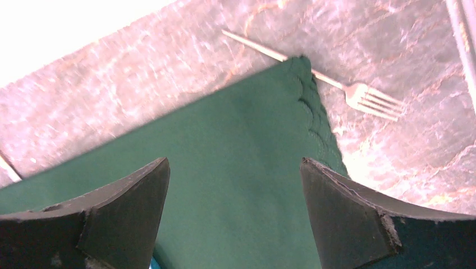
Question: When adding a border on one side to centre the fork @ (366, 99), which side gets the border, left or right?
Answer: Right

Question: If the gripper needs to retreat from the fork @ (366, 99), does it go left or right from the camera's viewpoint?
Answer: Left

